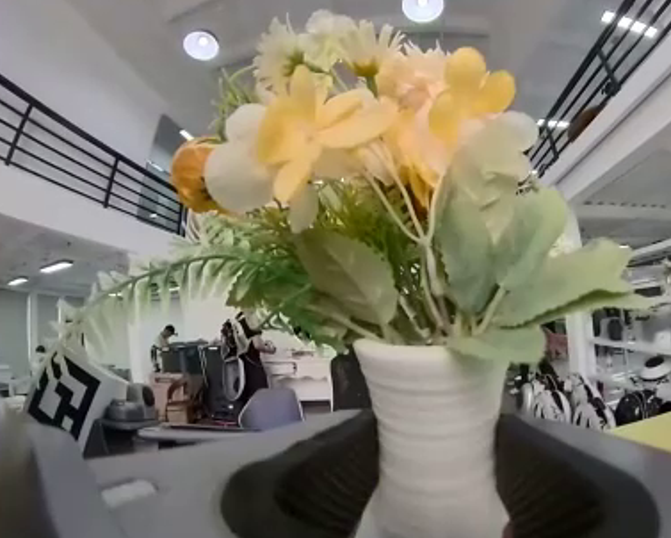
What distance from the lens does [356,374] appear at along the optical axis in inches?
65.68

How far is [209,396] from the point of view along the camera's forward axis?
3529mm

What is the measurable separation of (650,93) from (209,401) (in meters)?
5.637

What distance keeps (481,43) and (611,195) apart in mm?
4044

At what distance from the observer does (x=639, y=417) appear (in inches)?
37.35

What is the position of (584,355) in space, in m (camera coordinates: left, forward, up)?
(-2.793, 2.106, -1.017)

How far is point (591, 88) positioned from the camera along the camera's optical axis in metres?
1.909

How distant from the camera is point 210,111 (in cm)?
545.9

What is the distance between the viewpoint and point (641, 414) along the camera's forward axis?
0.949 metres

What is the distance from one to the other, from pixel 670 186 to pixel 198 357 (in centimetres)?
706.8

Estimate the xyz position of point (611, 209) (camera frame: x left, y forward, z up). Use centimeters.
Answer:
(-402.8, 261.2, 103.3)

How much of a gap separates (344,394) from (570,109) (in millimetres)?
4057

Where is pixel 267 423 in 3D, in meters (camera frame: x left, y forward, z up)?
(0.492, 1.686, -0.982)

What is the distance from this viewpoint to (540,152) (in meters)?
3.158

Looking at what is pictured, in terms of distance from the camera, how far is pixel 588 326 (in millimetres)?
2139

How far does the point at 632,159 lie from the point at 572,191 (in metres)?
0.870

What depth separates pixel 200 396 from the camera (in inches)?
137.08
